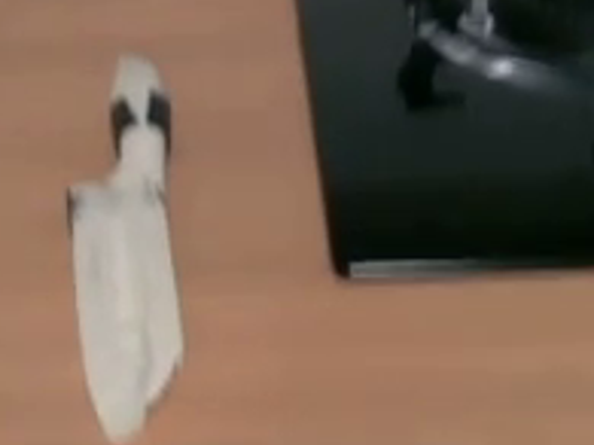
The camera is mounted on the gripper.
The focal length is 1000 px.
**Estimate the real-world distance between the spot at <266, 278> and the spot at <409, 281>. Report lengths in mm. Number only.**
63

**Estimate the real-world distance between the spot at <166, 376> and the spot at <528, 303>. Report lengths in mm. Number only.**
161

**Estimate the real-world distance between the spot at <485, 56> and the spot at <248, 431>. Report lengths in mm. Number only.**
308

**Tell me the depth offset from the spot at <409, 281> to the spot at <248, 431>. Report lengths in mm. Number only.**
-70

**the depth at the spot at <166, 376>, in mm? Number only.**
380

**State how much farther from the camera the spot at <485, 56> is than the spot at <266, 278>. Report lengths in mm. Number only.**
154

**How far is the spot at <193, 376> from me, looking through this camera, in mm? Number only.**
393

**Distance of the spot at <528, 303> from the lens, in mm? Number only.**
434

